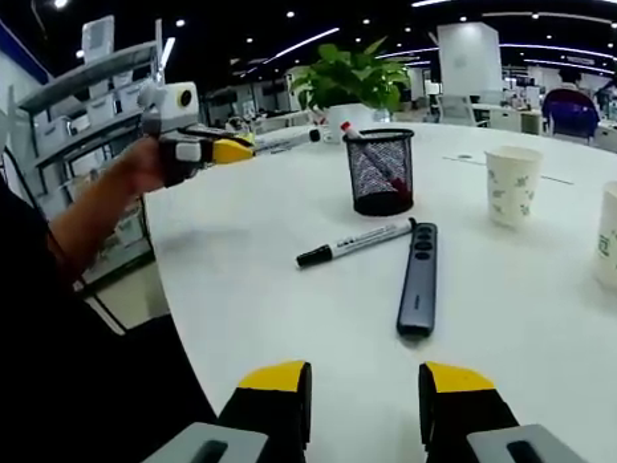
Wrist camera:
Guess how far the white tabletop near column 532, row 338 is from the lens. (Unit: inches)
The camera is 5.1 in from the white tabletop near column 532, row 338.
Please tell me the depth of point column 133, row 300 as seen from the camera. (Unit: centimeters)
175.1 cm.
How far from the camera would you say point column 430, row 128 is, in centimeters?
The camera is 97.6 cm from point column 430, row 128.
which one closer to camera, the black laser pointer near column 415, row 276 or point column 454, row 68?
The black laser pointer near column 415, row 276 is closer to the camera.
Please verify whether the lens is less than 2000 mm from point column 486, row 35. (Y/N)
N
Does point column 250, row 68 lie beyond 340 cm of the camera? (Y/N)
Y
